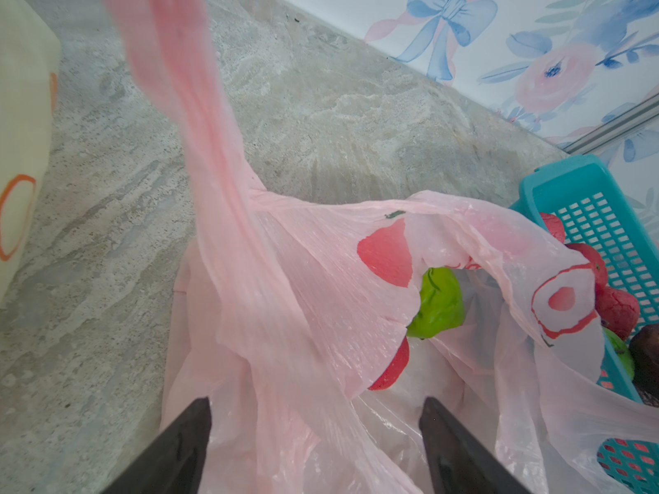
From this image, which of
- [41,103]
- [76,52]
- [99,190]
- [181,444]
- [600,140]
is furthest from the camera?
[600,140]

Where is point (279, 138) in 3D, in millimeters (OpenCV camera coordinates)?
(-52, -104, 283)

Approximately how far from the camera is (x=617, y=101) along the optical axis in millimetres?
593

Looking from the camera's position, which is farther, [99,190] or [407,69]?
[407,69]

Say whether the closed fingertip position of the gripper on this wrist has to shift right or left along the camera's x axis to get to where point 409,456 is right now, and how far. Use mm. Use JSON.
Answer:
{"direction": "right", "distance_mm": 71}

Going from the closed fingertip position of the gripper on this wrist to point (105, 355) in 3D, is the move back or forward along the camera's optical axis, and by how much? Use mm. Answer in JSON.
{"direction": "forward", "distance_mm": 69}

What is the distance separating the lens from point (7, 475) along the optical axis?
0.130m

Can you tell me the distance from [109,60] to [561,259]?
374 mm

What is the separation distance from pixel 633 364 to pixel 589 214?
186 millimetres

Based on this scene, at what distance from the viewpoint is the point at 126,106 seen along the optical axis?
0.219m

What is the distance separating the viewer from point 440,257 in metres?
0.205

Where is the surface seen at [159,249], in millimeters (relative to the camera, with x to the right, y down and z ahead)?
(-125, 2, 197)

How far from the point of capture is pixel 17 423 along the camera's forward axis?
137mm

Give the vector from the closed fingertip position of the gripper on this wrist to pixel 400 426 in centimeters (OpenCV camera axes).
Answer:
(6.5, 9.3, 14.4)

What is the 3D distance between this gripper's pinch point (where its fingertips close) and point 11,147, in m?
0.149

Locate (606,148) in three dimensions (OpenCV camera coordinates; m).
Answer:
(0.626, -0.210, 0.662)

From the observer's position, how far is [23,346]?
147mm

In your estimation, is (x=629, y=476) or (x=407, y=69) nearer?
(x=629, y=476)

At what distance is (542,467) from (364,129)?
1.105ft

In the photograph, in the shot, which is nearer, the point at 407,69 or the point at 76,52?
the point at 76,52

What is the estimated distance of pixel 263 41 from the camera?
31.8cm

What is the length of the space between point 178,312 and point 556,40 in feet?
2.166

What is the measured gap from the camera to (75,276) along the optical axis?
6.64 inches

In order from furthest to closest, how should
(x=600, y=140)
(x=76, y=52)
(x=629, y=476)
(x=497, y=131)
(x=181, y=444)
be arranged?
(x=600, y=140)
(x=497, y=131)
(x=629, y=476)
(x=76, y=52)
(x=181, y=444)

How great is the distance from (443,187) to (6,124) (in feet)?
1.320

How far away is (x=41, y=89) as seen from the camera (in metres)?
0.122

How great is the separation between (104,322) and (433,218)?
0.738ft
